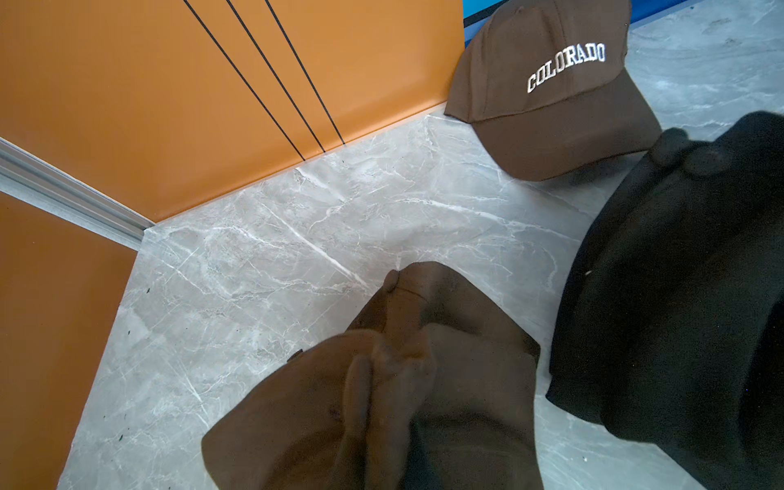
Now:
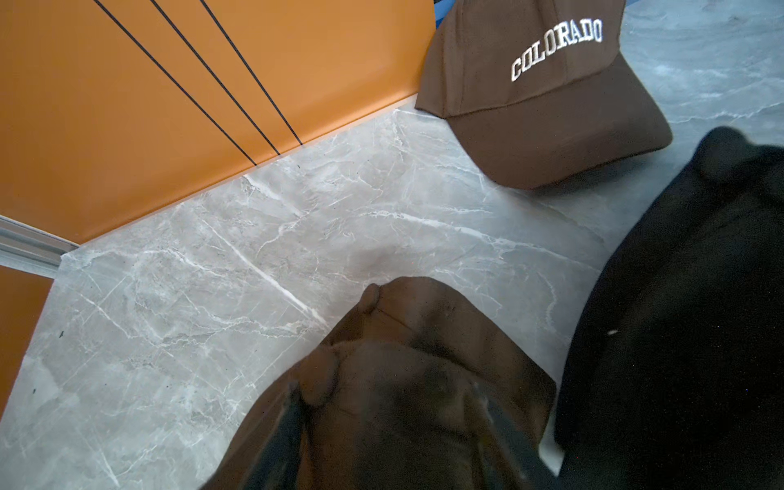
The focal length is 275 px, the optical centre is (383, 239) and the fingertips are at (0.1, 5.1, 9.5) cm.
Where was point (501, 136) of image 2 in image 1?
[517, 138]
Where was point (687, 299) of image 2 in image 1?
[634, 244]
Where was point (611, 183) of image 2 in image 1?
[609, 178]
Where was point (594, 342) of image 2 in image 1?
[576, 286]
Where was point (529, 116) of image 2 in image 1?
[541, 121]
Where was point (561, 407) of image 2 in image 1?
[554, 343]
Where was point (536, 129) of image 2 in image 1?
[546, 132]
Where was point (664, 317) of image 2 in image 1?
[619, 259]
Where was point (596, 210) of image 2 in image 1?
[595, 200]
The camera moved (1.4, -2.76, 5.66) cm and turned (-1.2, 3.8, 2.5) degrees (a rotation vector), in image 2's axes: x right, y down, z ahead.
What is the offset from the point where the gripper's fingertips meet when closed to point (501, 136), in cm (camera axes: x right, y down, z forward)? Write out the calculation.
Same point in image 1: (517, 138)
Lens distortion: small
With the camera's turn undone = (517, 138) rotated by (1.2, -3.8, -2.5) degrees = (492, 129)
Parallax in x = 492 - 501 = -9 px, too small to triangulate
Depth ~ 25.0 cm
Right of the camera ~ 10.8 cm
Down from the camera ~ -8.7 cm
From the fingertips = (right, down, depth) - fingertips = (10.8, -8.7, 25.0) - (0.1, 5.1, 9.5) = (10.7, -13.8, 15.5) cm
Between the fingers? no
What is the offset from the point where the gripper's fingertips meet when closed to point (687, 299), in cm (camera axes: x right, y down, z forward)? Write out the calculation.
Same point in image 1: (634, 244)
Lens distortion: small
With the camera's turn undone = (634, 244) rotated by (1.2, -3.8, -2.5) degrees = (602, 228)
Parallax in x = 602 - 687 = -85 px
Pixels from centre = 602 - 383 = 219 px
Depth = (focal length * move right - pixels from centre * move ahead) / parallax = (275 * 1.4 - 219 * 5.66) / (-85) = (385 - 1239.54) / (-85) = -854.54 / (-85) = 10.1 cm
Right of the camera = (x - centre x) * depth / focal length = (687 - 383) * 10.1 / 275 = 11.2 cm
Down from the camera = (y - centre y) * depth / focal length = (299 - 239) * 10.1 / 275 = 2.2 cm
From the fingertips = (right, down, depth) - fingertips = (11.2, 2.2, 10.1) - (0.1, 5.1, 9.5) = (11.1, -2.9, 0.6) cm
Between the fingers? no
